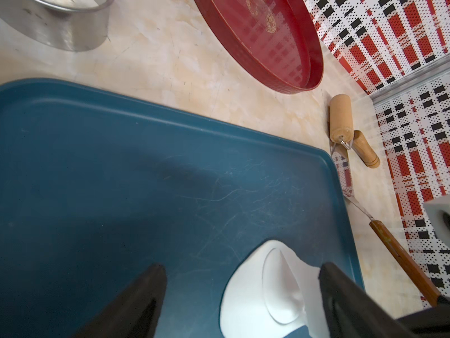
**Looking at the image, how far left or right of the fingertips is the wooden handle located at x=422, y=282 in cm?**
22.7 cm to the right.

**How much do the fingers need to go left or right to get in line with the blue tray located at x=111, y=183 in cm?**
8.6 cm to the left.

**how far ahead of the gripper tips is the wooden handle located at x=422, y=282 along its axis
(in cm)**
8.6 cm.

**Compute the depth of the blue tray located at x=111, y=183 in camera coordinates. (in cm)**
12.6 cm.

**Looking through the wrist camera, do I go up or down to face the blue tray located at x=111, y=183 head-on?**
Up.

